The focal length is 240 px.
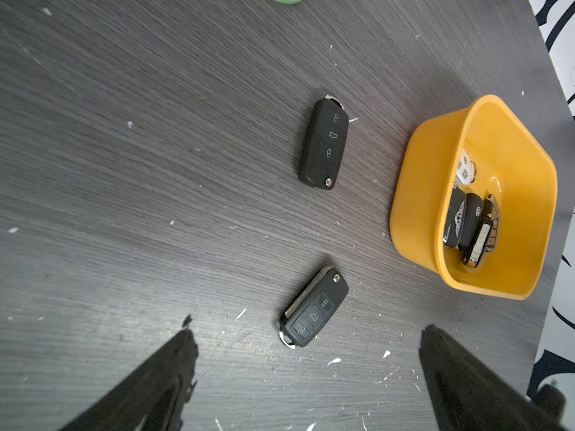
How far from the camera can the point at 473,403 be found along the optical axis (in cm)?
6.7

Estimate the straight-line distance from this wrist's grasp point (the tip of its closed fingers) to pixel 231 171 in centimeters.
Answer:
11.7

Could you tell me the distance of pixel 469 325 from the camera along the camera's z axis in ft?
1.136

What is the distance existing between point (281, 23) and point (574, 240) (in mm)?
803

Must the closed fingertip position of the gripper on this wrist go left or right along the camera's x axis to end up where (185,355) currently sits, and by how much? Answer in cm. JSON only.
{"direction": "left", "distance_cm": 4.5}

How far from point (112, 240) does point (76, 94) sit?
0.244 ft

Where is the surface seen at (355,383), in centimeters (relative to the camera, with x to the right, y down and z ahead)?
(7.2, 16.2, 24.9)

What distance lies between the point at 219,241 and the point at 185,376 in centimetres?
8.8

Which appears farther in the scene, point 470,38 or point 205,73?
point 470,38

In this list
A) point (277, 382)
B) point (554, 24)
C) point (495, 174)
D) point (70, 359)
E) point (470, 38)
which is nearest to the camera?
point (70, 359)

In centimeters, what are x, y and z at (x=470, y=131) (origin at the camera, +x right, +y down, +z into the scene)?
(19.9, -8.6, 24.5)

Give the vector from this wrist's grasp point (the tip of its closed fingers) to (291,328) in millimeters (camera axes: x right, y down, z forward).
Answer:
(-4, 34, 94)

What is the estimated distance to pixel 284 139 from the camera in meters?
0.187

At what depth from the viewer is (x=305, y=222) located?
0.203 metres

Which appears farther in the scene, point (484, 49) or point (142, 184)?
point (484, 49)

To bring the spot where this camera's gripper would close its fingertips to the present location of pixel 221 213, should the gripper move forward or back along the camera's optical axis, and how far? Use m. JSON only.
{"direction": "forward", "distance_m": 0.076}

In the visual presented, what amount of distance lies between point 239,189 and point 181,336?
0.102 meters

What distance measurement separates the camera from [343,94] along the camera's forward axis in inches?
8.06

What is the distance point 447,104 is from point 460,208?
11.7 cm

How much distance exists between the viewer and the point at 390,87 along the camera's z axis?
226mm

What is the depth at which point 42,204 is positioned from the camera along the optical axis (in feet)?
0.439

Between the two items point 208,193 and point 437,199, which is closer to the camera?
point 208,193

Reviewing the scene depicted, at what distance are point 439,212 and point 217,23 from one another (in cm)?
20.3

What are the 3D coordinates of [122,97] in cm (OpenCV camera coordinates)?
(-9.3, -6.2, 14.1)

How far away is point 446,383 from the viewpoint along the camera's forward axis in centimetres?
8.0

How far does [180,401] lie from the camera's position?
92 millimetres

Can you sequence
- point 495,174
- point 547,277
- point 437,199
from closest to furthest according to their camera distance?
1. point 437,199
2. point 495,174
3. point 547,277
